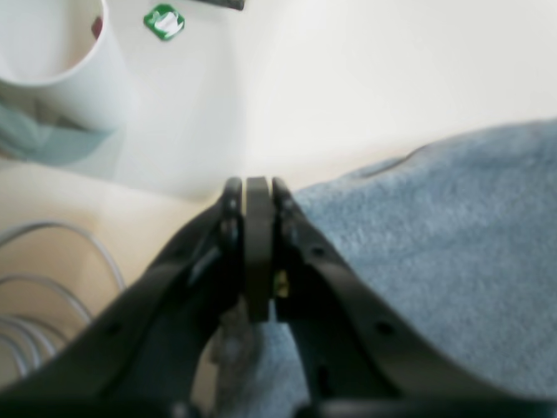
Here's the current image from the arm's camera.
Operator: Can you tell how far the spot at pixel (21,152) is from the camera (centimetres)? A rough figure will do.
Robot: 26cm
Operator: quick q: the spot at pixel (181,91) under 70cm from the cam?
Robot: Yes
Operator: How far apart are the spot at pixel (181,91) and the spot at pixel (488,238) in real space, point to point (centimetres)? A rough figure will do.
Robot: 25cm
